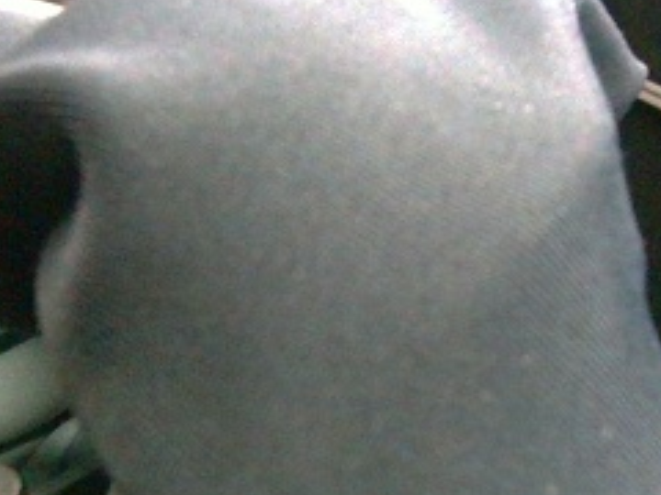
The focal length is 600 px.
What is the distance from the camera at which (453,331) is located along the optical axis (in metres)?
0.057

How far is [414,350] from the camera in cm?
5.7

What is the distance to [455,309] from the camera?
0.186 feet

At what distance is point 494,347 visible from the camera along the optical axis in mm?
57

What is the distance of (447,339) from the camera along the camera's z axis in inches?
2.23
